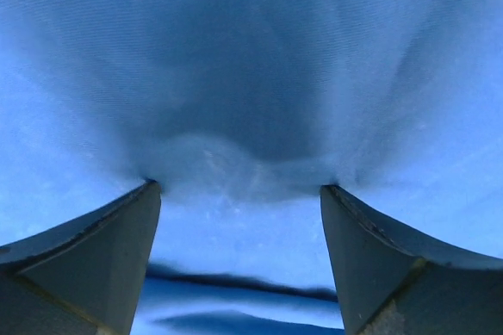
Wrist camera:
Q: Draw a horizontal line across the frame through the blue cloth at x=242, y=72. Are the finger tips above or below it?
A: below
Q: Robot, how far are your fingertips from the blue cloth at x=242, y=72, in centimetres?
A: 6.6
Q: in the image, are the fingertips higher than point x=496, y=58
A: no
